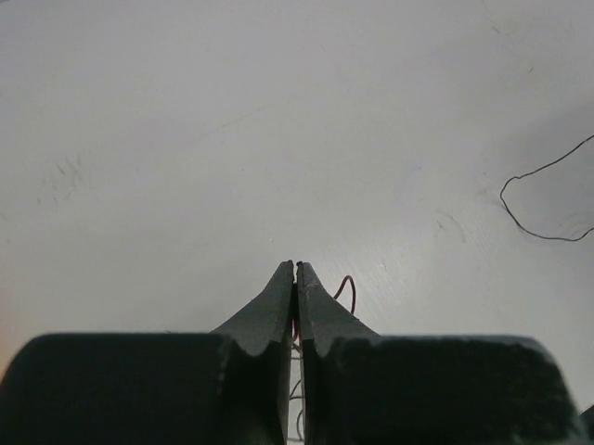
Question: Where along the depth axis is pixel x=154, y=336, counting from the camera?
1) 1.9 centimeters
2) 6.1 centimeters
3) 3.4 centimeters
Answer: 3

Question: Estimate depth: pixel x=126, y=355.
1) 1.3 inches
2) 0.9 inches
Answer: 1

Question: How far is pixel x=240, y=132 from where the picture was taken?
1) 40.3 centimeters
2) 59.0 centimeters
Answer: 1

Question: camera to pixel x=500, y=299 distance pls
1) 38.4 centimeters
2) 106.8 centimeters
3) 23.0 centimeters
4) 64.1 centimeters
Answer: 1

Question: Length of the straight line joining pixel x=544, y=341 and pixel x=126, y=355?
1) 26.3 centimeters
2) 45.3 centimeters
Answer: 2

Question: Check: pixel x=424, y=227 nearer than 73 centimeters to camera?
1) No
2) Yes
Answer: 2

